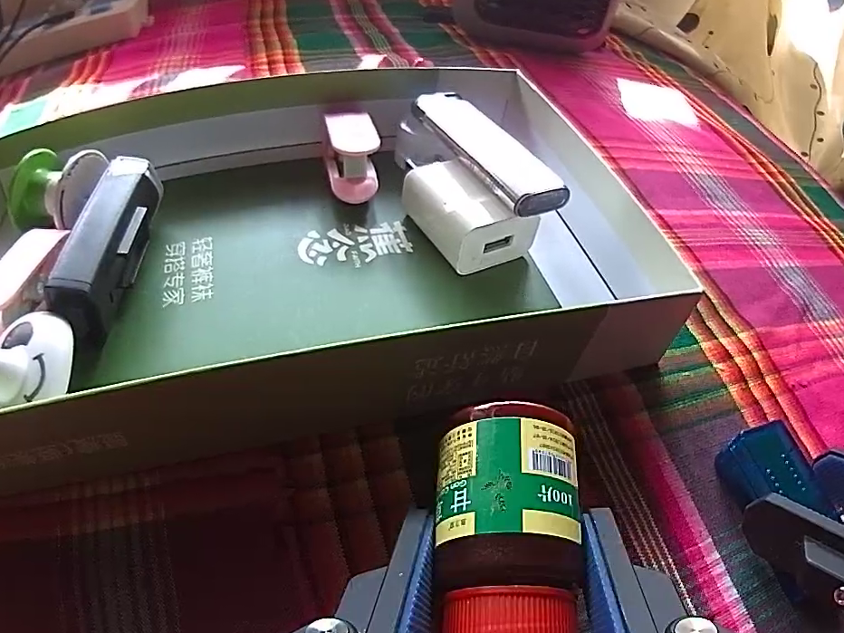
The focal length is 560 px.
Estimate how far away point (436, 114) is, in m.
0.197
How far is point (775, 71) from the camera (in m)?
0.474
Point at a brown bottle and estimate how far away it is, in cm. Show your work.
Pixel: (507, 512)
Endpoints: (436, 537), (580, 537)
Span in the image = 580 − 436 = 144 px
Real span ≈ 2.9 cm
Depth = focal length × real span / span in the image = 560 × 2.9 / 144 = 11.3 cm
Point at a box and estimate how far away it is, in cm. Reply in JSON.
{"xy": [281, 311], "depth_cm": 16.2}
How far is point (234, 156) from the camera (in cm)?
20.0
